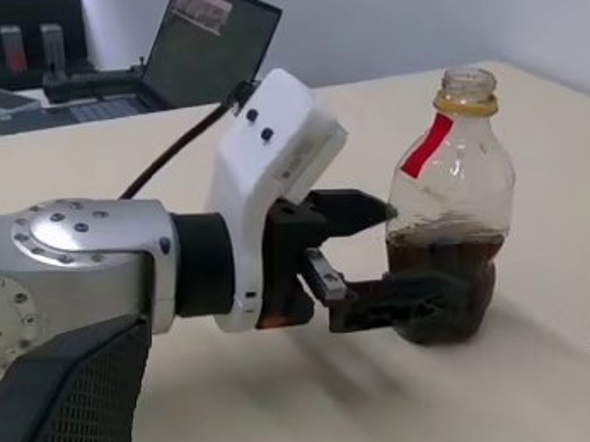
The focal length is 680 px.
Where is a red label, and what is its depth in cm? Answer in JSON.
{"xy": [411, 168], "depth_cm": 34.3}
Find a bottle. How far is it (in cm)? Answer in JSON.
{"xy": [454, 181], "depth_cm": 33.6}
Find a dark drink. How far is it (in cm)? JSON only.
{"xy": [461, 255], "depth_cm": 35.1}
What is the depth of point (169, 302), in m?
0.284
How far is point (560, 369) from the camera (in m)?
0.382
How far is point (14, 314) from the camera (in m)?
0.246
